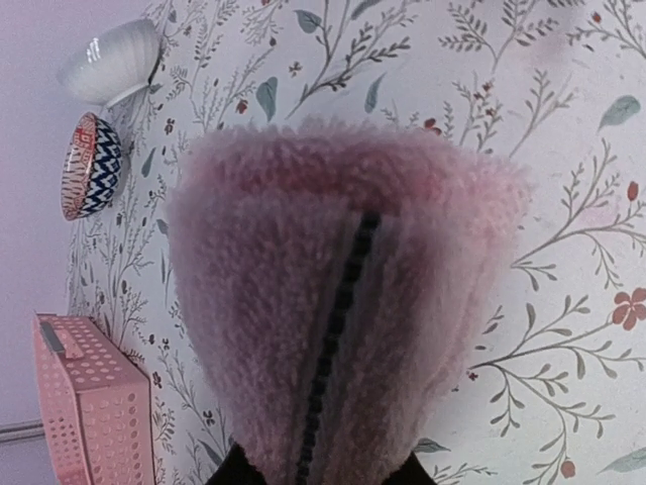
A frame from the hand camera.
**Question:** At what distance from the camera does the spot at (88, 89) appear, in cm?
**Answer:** 25.9 centimeters

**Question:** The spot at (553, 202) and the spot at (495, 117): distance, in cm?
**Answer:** 4.6 centimeters

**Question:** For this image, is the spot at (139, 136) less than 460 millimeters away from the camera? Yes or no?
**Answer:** yes

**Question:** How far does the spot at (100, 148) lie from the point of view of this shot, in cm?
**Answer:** 27.1 centimeters

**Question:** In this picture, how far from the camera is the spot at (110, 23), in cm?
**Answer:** 35.7 centimeters

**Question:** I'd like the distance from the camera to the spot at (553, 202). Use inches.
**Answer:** 4.8 inches

